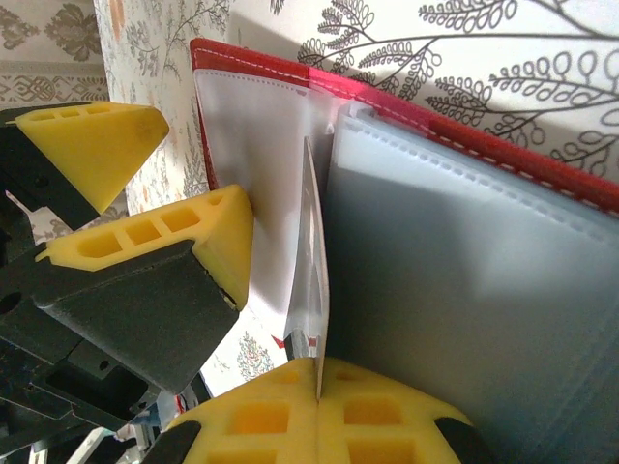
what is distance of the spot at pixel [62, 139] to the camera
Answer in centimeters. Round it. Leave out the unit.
17
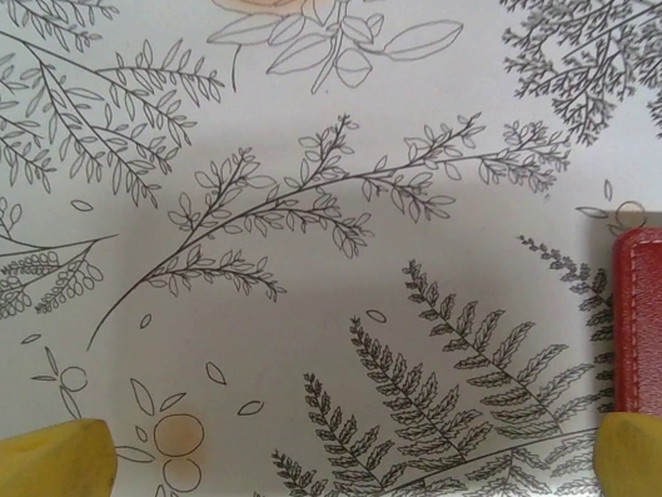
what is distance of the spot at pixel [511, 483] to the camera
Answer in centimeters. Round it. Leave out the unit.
12
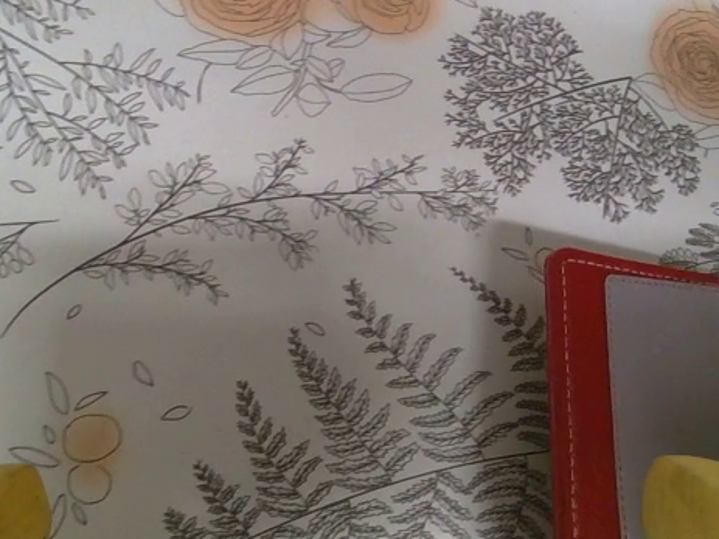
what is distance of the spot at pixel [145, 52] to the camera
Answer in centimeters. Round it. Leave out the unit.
16
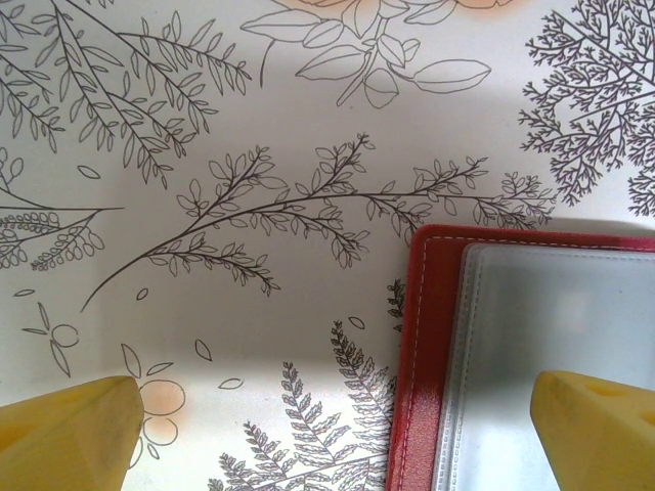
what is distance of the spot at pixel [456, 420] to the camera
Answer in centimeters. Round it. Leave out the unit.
11
